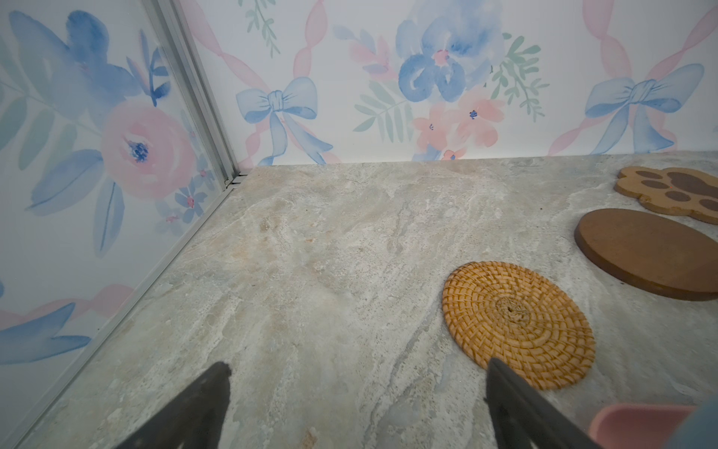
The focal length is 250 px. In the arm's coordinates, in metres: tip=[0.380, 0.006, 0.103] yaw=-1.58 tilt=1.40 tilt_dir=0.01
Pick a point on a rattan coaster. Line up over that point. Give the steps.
Rattan coaster: at (518, 324)
Going straight down, the gripper lands: below the picture
Gap right in the picture ≈ 0.122 m
Gap up in the picture ≈ 0.069 m
Picture right, in the arm's axes = (cos(yaw), sin(yaw)) = (cos(-1.58), sin(-1.58)) = (-0.009, -1.000)
Picture up, in the arm's axes = (-sin(yaw), cos(yaw)) = (1.000, -0.009)
Move = gap right * picture right + gap up * picture up = 0.122 * (-0.009, -1.000) + 0.069 * (1.000, -0.009) = (0.068, -0.123) m
Target = tip + move = (0.380, 0.006) + (0.068, -0.123) = (0.448, -0.117) m
Distance to move = sqrt(0.068^2 + (-0.123)^2) = 0.141 m
Lined up before the move (within 0.02 m)? 0.141 >= 0.02, so no
